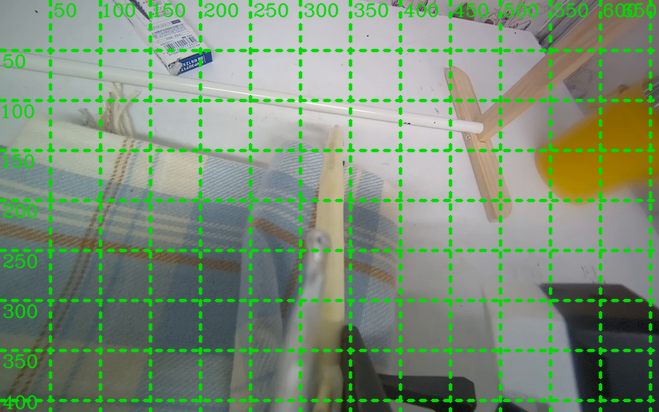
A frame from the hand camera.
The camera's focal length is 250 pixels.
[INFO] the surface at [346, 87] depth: 31.8 centimetres.
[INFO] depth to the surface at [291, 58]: 31.5 centimetres.
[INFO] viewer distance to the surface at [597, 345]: 7.2 centimetres.
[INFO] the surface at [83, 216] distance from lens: 17.9 centimetres.
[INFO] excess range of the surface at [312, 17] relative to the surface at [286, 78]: 5.4 centimetres.
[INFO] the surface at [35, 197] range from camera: 17.6 centimetres.
